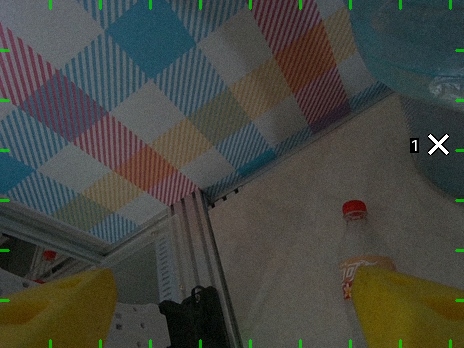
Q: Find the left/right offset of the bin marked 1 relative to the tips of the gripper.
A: 0.220 m to the right, more or less.
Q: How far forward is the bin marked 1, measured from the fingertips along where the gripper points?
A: The bin marked 1: 0.216 m.
